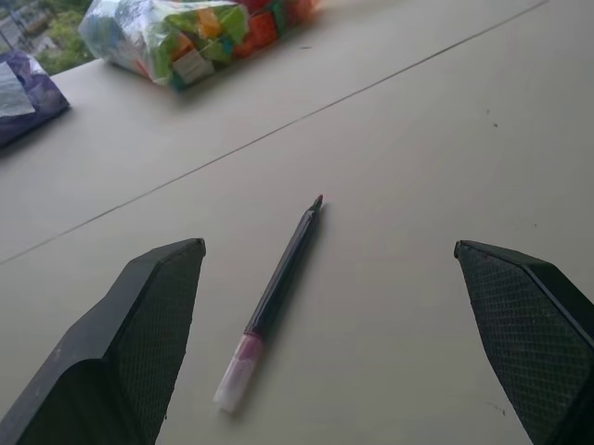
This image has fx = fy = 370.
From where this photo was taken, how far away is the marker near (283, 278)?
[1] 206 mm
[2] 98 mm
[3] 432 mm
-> 1
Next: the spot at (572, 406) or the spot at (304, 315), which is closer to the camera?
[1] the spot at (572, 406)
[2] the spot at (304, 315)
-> 1
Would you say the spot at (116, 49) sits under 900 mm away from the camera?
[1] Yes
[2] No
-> 1
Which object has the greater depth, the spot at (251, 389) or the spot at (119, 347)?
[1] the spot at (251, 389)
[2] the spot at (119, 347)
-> 1
